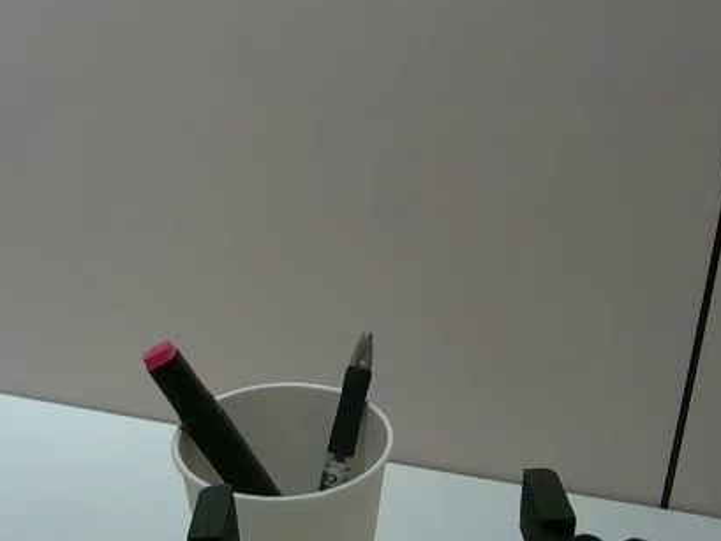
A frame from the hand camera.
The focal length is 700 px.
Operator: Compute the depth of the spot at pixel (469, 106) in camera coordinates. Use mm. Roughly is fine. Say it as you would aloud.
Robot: Three hundred eighty-four millimetres
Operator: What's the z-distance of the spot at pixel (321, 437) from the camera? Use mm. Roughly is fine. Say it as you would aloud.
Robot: Three hundred nineteen millimetres
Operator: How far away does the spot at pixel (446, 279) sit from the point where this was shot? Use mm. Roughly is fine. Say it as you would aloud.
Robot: Four hundred eighteen millimetres
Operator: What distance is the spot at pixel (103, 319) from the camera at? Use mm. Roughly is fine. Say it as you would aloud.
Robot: Four hundred ninety-three millimetres
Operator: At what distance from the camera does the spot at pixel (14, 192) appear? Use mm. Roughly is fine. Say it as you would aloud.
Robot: Four hundred seventy-eight millimetres
